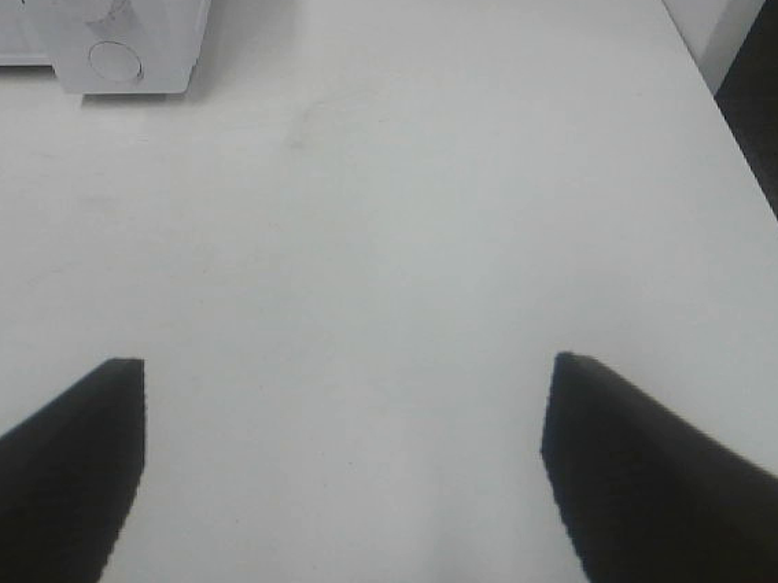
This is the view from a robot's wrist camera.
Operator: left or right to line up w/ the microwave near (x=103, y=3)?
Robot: left
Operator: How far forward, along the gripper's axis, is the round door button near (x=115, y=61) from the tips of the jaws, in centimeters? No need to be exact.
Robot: 41
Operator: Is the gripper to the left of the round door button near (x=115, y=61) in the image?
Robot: No
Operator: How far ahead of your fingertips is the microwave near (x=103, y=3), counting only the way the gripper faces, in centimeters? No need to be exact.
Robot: 36
